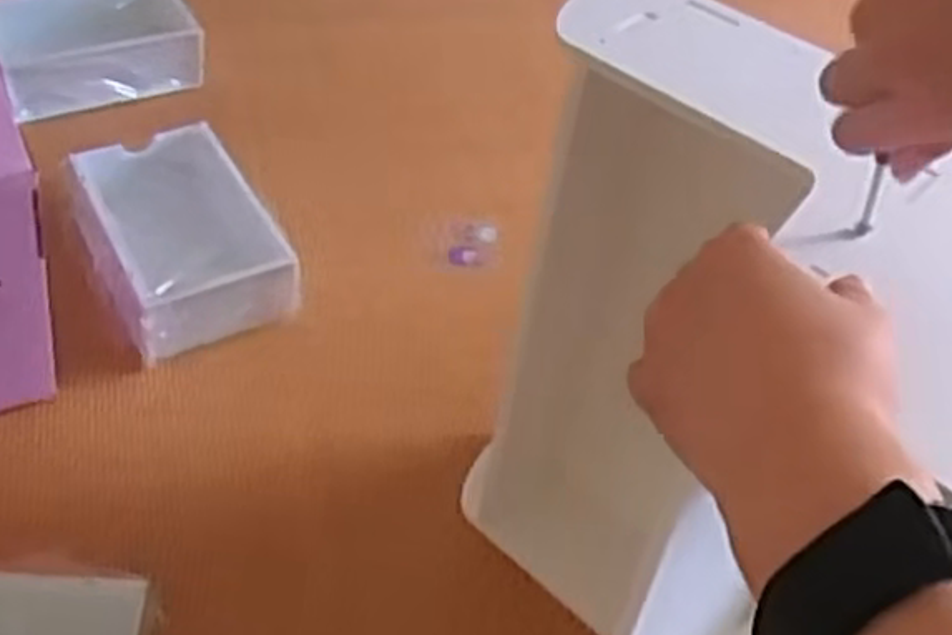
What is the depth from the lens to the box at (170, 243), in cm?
88.2
